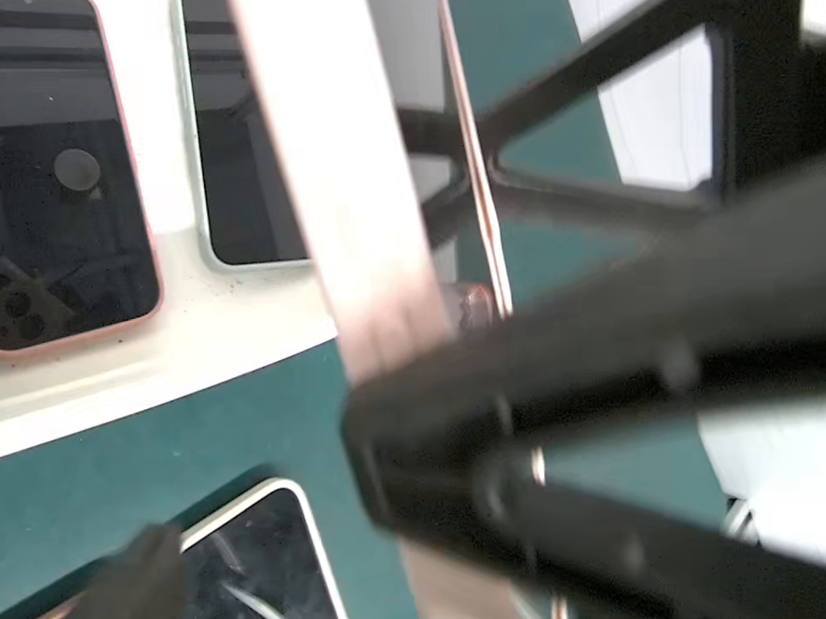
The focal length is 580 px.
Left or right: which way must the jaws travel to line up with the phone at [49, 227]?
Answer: That's left.
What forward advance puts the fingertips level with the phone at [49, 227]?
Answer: The phone at [49, 227] is 15.0 cm ahead.
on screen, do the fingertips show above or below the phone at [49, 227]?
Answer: The fingertips appear below the phone at [49, 227] in the picture.
